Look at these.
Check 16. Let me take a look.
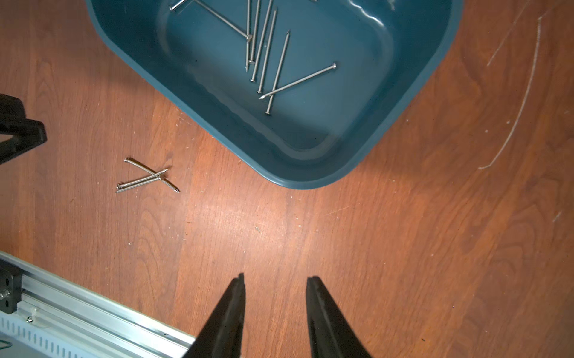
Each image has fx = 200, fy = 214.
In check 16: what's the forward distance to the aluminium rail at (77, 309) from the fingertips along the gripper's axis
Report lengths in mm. 103 mm
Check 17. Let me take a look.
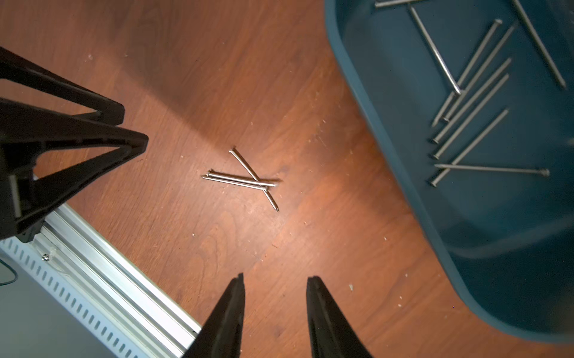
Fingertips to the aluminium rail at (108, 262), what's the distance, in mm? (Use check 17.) 275 mm
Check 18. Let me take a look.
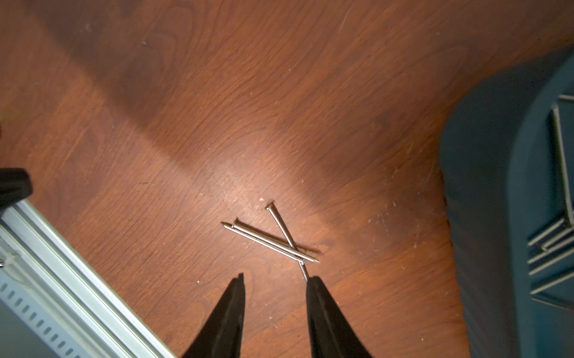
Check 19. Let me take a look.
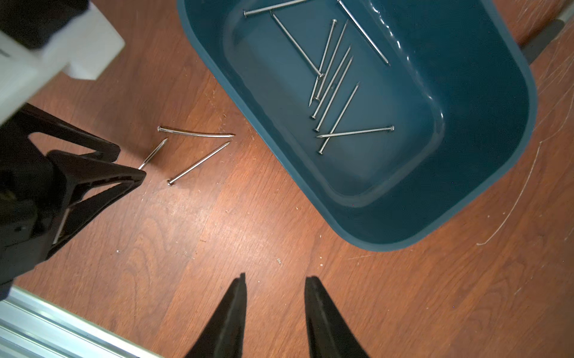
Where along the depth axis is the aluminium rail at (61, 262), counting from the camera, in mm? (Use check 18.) 244 mm
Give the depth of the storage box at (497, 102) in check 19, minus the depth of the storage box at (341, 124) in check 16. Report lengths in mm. -78 mm
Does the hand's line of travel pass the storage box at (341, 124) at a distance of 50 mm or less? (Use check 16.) No
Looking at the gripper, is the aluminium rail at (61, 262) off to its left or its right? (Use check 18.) Left
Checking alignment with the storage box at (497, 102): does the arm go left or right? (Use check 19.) Right
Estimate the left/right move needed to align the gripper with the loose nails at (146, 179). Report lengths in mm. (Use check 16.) 166 mm left
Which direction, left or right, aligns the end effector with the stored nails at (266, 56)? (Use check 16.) Left
